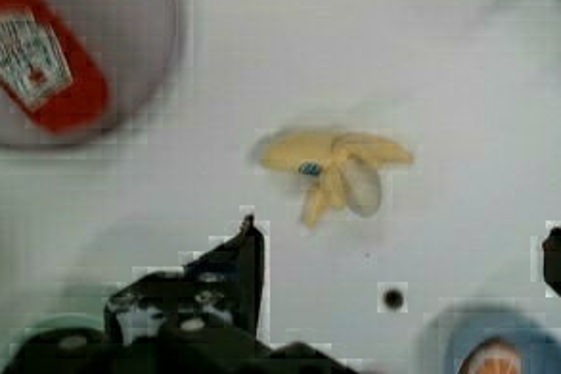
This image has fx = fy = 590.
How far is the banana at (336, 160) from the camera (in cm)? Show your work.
True span ≈ 6.7 cm
Opposite edges: (336, 129), (336, 208)
Apparent span = 208 − 129 = 79 px
Distance = focal length × true span ÷ apparent span = 590 × 6.7 ÷ 79 = 50.0 cm
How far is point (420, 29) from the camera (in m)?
0.511
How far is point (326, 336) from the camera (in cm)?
50.1
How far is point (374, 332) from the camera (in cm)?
50.0
